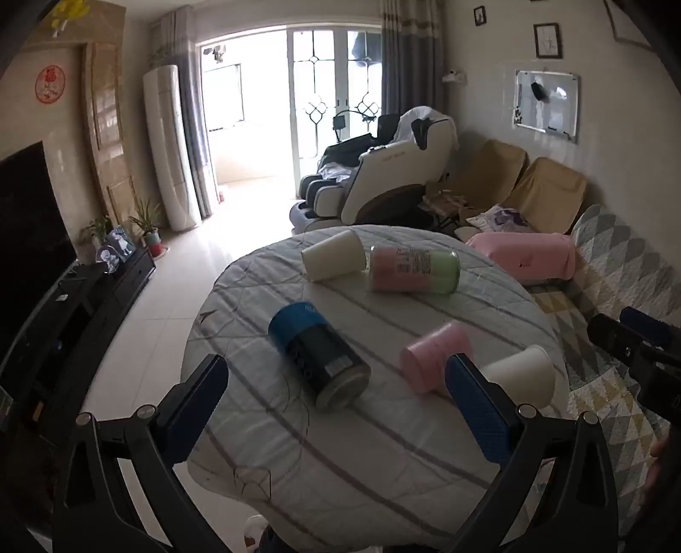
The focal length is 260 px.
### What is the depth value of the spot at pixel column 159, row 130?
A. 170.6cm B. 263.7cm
A.

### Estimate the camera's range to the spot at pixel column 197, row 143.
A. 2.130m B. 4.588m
A.

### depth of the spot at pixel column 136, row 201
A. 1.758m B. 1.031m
A.

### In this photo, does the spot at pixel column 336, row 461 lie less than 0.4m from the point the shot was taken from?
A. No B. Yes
B.

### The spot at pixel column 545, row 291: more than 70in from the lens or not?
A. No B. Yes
A.

